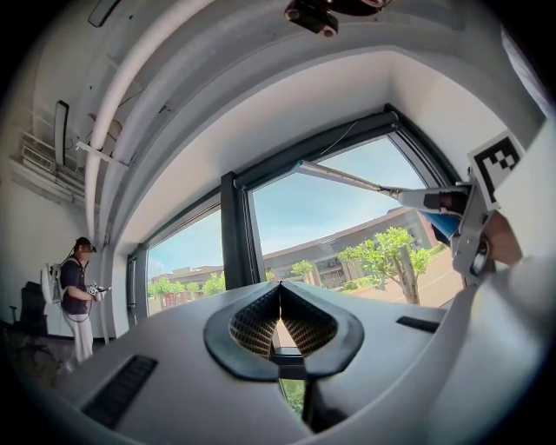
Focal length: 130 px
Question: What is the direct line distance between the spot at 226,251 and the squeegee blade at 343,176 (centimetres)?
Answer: roughly 48.8 cm

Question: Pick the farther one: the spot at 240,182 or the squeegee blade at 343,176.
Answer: The spot at 240,182 is the farther one.

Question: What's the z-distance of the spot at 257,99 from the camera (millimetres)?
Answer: Somewhere near 360 mm.

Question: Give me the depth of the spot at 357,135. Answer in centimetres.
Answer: 44.1 cm, roughly.

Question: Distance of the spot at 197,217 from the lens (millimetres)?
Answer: It's roughly 864 mm from the lens.

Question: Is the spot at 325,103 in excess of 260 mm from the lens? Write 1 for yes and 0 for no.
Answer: 1

